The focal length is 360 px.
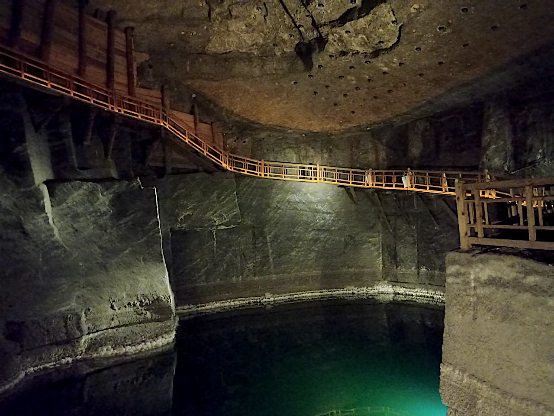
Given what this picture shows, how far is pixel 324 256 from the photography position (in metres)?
14.6

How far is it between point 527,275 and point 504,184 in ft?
3.42

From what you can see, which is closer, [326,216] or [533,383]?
[533,383]

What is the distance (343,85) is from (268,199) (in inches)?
191

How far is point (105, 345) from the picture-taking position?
29.2 ft

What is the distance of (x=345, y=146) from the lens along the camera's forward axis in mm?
15125

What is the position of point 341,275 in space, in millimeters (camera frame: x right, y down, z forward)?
(2606, 2755, 14703)

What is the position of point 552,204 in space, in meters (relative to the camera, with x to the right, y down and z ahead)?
(4.45, -0.05, 5.87)

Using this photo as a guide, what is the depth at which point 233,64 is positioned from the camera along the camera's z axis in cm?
1164

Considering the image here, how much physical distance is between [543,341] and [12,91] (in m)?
10.3

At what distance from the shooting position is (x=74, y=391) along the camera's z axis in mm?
7355

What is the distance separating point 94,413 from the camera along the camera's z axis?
669cm

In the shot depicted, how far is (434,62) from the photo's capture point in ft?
33.6

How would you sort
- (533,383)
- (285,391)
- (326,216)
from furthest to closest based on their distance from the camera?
1. (326,216)
2. (285,391)
3. (533,383)

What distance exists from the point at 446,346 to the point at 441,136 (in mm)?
10783

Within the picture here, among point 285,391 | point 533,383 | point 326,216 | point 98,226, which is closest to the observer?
point 533,383

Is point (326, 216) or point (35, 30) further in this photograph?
point (326, 216)

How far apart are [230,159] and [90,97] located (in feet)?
18.1

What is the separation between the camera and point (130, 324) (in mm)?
9289

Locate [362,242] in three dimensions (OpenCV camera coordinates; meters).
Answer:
(3.54, 1.43, 14.96)

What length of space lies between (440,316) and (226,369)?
7.19 meters

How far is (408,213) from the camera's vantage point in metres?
14.4

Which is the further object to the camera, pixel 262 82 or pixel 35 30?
pixel 262 82
